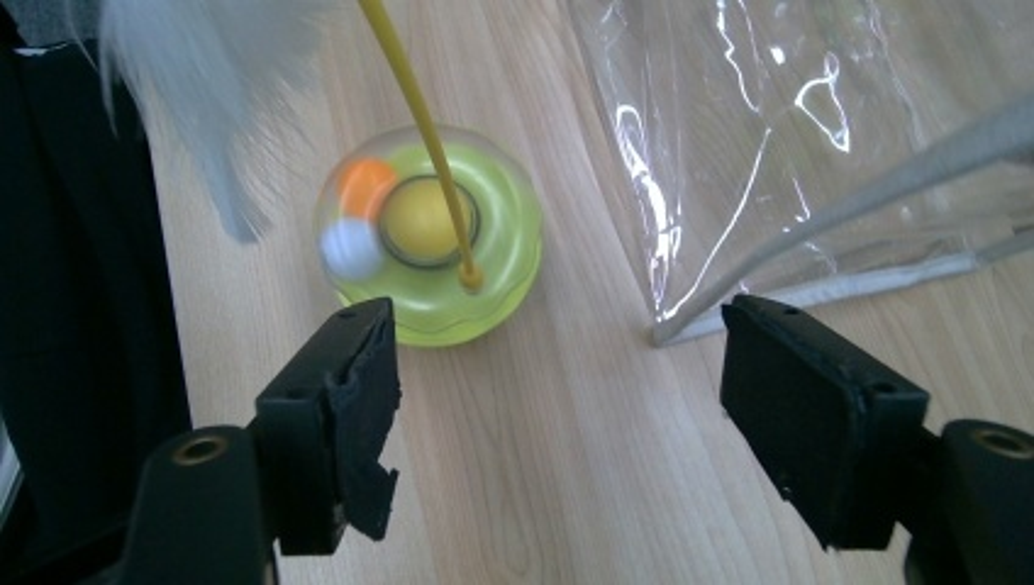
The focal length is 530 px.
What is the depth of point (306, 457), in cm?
6.8
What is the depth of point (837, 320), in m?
0.273
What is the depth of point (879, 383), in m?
0.068
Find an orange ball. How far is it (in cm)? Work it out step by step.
Position in the image: (367, 179)
Edge pixels: (347, 216), (377, 162)
Span in pixels = √((377 − 347)² + (216 − 162)²) = 62 px
Physical span ≈ 2.3 cm
Depth = focal length × physical span ÷ span in pixels = 530 × 2.3 ÷ 62 = 19.7 cm
